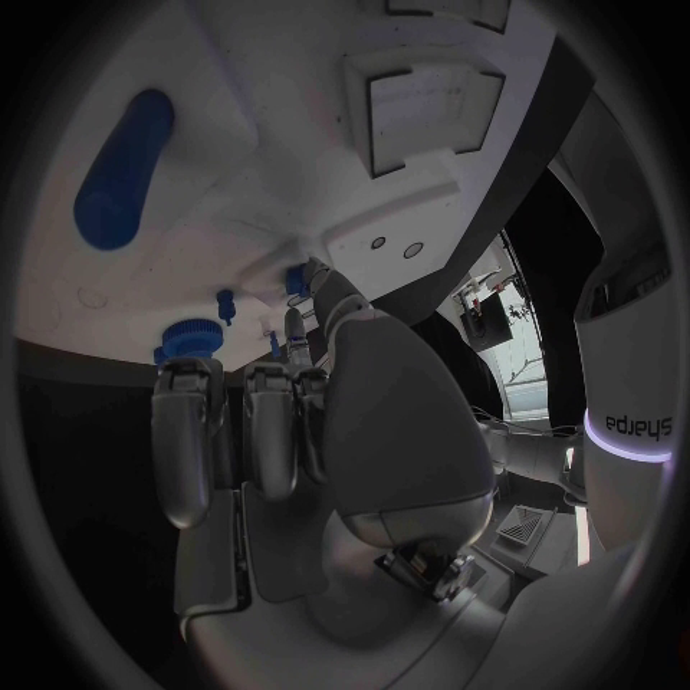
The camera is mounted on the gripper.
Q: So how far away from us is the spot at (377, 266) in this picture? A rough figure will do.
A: 18 centimetres
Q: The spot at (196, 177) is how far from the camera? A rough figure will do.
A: 5 centimetres
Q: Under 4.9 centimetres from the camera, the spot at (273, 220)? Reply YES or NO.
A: NO
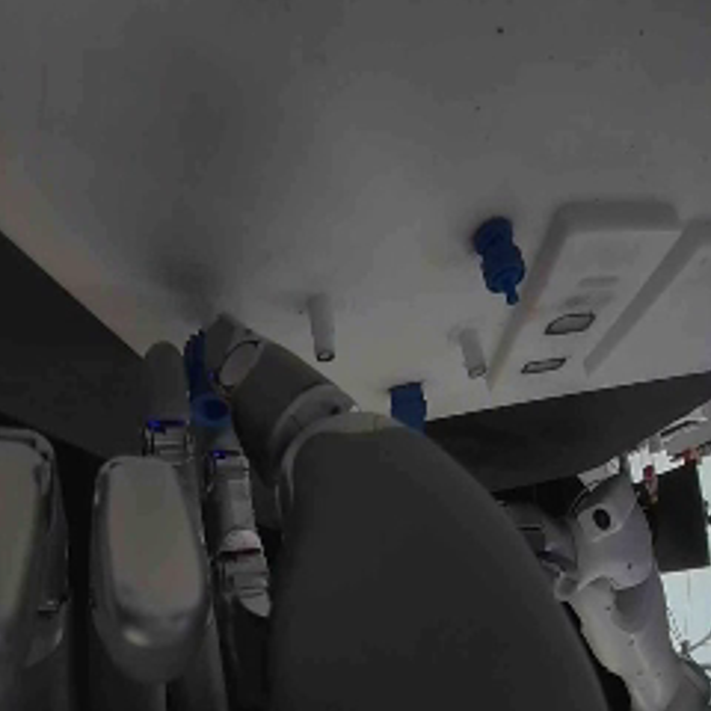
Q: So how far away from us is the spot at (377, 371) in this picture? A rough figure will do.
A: 21 centimetres
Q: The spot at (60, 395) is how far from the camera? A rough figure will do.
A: 16 centimetres
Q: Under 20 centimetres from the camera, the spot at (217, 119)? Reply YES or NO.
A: YES
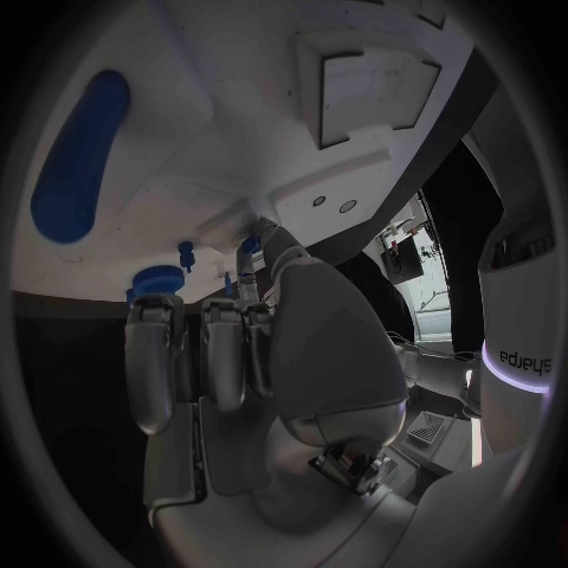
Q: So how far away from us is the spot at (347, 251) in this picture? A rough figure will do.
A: 47 centimetres
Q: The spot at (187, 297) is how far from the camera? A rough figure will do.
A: 26 centimetres
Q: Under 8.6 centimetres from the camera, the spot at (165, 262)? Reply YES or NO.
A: NO
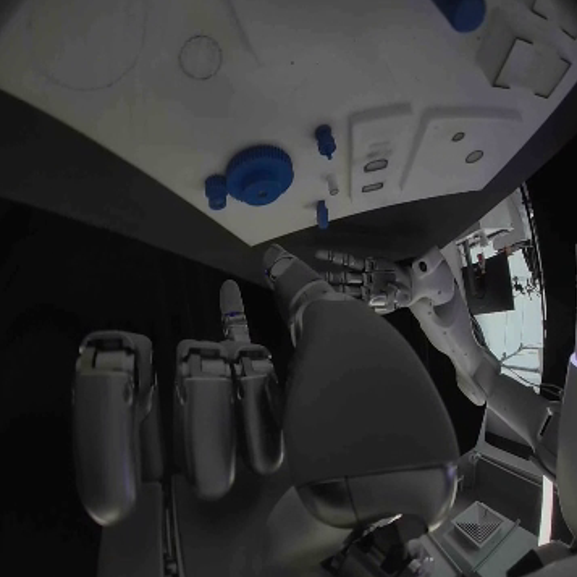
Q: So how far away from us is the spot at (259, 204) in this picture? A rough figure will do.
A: 20 centimetres
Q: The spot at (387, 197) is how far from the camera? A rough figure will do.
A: 27 centimetres
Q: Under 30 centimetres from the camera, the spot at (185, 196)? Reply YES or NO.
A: YES
